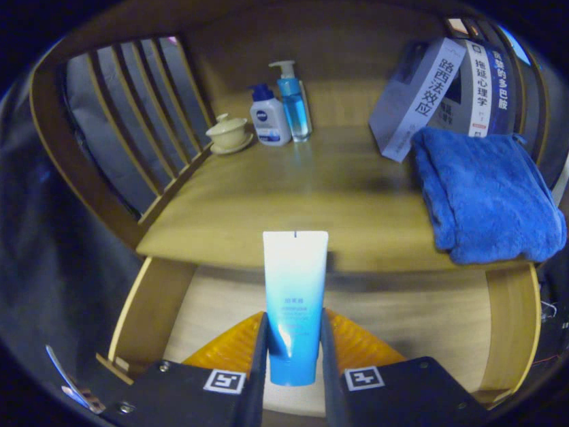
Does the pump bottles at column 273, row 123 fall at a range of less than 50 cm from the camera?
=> yes
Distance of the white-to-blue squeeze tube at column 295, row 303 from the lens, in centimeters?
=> About 11.8 cm from the camera.
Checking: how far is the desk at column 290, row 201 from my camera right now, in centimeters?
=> Close to 27.6 cm.
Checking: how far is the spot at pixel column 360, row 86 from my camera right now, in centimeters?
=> Somewhere near 35.2 cm.
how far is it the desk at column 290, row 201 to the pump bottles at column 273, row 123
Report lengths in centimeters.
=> Roughly 19.0 cm in a straight line.
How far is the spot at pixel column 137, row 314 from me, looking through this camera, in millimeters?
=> Looks like 214 mm.
